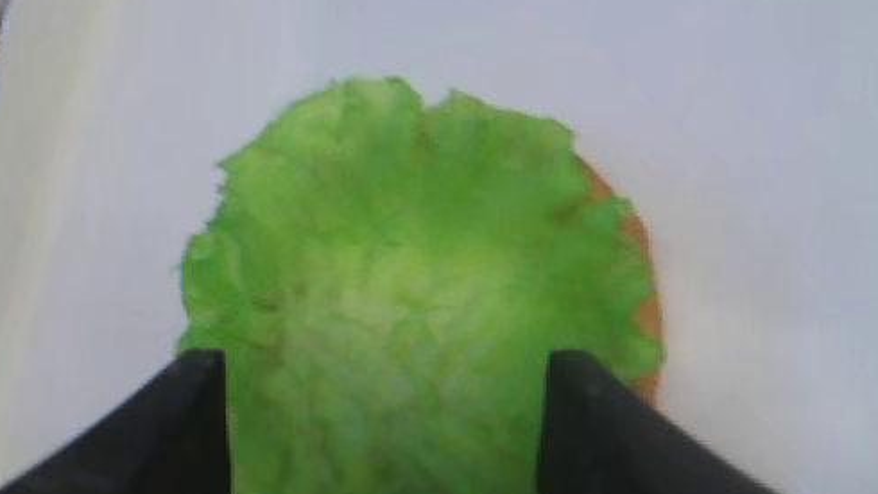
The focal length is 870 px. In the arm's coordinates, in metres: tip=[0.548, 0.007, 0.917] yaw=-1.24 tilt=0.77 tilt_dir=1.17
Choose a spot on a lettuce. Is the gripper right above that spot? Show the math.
Lettuce: at (409, 353)
Where the gripper would land: (498, 399)
Gap right in the picture ≈ -0.014 m
Gap up in the picture ≈ 0.008 m
Picture right, in the arm's axes = (cos(yaw), sin(yaw)) = (cos(-1.24), sin(-1.24)) = (0.325, -0.946)
Picture up, in the arm's axes = (-sin(yaw), cos(yaw)) = (0.946, 0.325)
Move = gap right · picture right + gap up · picture up = -0.014 · (0.325, -0.946) + 0.008 · (0.946, 0.325) = (0.003, 0.016) m
Target = tip + move = (0.548, 0.007) + (0.003, 0.016) = (0.551, 0.023) m
Distance to move = √(0.003² + 0.016²) = 0.016 m
Lined up (within 0.02 m)? 0.016 < 0.02, so yes
